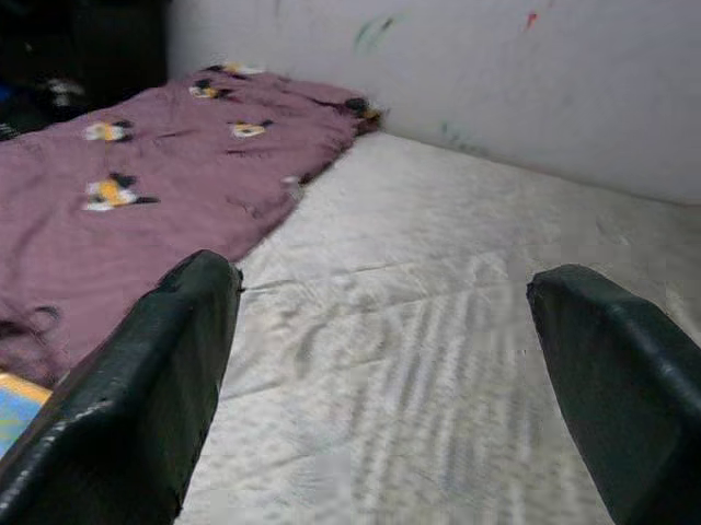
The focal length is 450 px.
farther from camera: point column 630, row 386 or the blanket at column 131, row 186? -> blanket at column 131, row 186
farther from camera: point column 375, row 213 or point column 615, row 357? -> point column 375, row 213
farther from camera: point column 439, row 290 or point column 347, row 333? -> point column 439, row 290
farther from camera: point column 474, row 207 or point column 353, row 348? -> point column 474, row 207
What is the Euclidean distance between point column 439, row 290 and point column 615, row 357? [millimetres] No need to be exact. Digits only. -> 688
